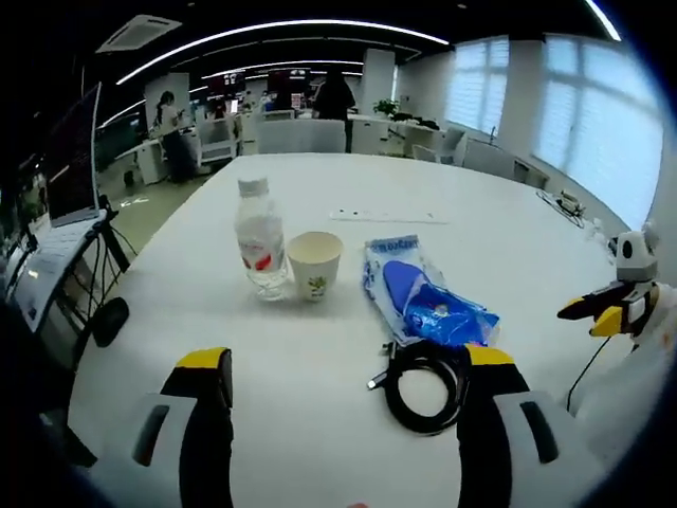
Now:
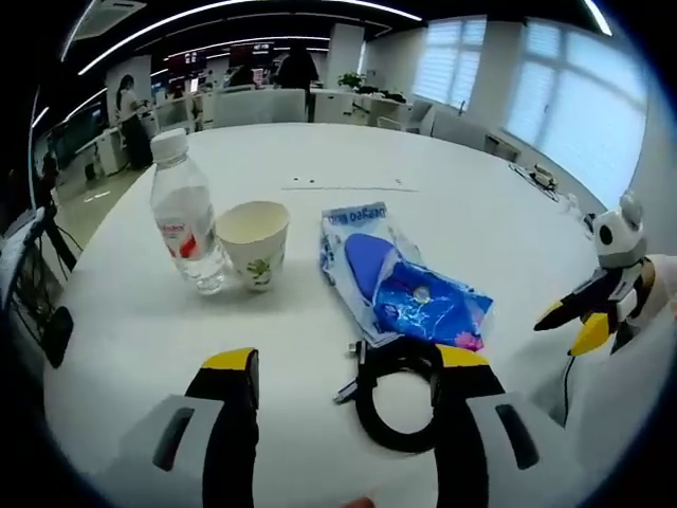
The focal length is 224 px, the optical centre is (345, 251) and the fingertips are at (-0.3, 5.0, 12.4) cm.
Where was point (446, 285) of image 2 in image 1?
[462, 304]
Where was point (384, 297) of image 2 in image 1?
[412, 310]
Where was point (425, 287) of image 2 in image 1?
[445, 304]
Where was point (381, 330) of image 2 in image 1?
[408, 334]
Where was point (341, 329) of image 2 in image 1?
[377, 333]
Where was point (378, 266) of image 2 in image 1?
[408, 286]
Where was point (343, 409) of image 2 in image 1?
[374, 393]
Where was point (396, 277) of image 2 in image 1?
[422, 296]
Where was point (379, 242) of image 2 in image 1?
[410, 268]
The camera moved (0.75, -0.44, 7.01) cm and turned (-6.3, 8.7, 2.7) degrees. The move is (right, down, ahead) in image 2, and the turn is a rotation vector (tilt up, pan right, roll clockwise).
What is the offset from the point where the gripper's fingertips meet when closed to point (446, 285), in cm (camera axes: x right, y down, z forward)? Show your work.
Same point in image 1: (462, 304)
Lens distortion: too large to triangulate
Depth by eye ≈ 22.5 cm
Right of the camera ≈ 11.1 cm
Down from the camera ≈ 3.7 cm
From the fingertips = (right, down, depth) − fingertips = (11.1, 3.7, 22.5) − (-0.3, 5.0, 12.4) = (11.4, -1.3, 10.1) cm
Between the fingers? no
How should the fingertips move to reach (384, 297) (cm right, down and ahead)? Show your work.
Same point in image 1: (412, 310)
Lens distortion: too large to triangulate
Depth by eye ≈ 21.1 cm
Right of the camera ≈ 3.8 cm
Down from the camera ≈ 4.5 cm
From the fingertips = (right, down, depth) − fingertips = (3.8, 4.5, 21.1) − (-0.3, 5.0, 12.4) = (4.1, -0.5, 8.7) cm
Between the fingers? no
